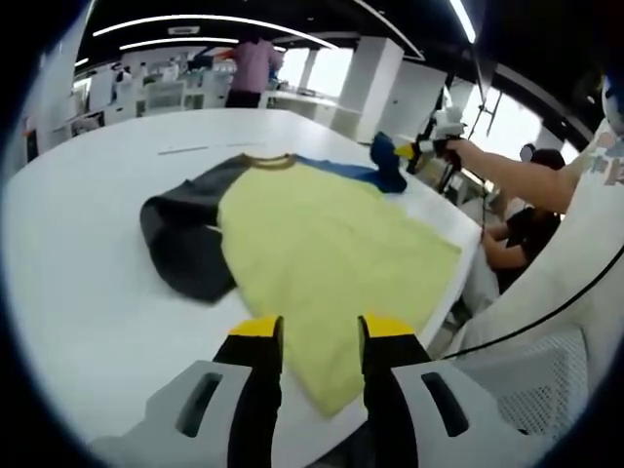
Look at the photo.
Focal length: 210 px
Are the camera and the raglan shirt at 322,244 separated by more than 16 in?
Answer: no
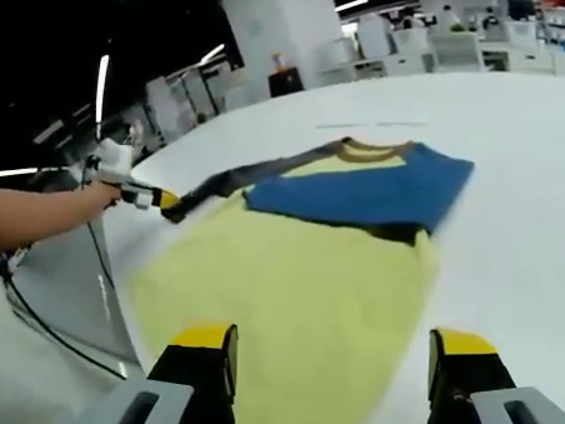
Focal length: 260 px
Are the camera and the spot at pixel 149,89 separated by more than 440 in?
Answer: no
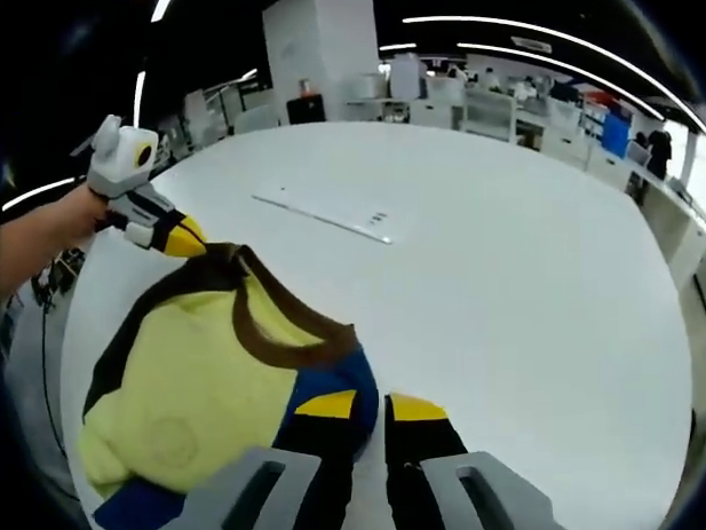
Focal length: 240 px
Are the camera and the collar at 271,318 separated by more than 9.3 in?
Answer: no
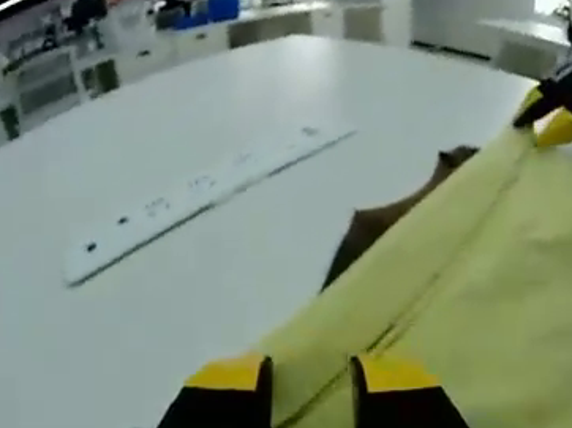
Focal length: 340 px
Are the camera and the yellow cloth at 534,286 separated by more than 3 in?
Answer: yes
